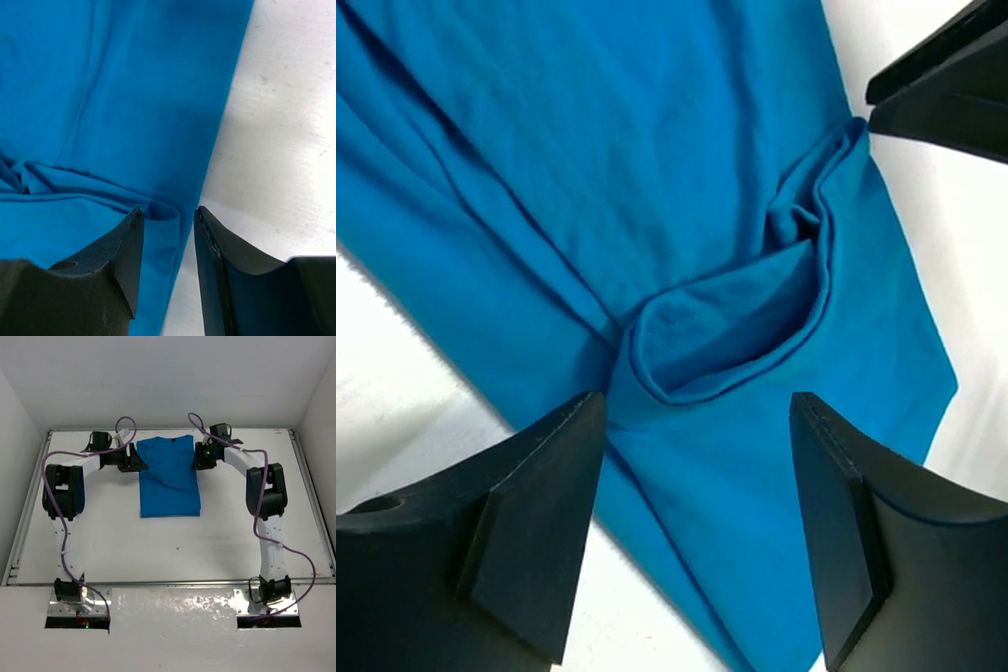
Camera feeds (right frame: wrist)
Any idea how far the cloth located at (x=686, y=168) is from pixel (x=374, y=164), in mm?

98 mm

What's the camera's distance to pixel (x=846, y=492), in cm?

8.3 cm

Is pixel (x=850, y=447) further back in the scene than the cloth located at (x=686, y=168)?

no

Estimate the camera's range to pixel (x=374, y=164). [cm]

13.4 cm

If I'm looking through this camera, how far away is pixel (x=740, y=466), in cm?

22.3 cm

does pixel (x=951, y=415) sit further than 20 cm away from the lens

yes

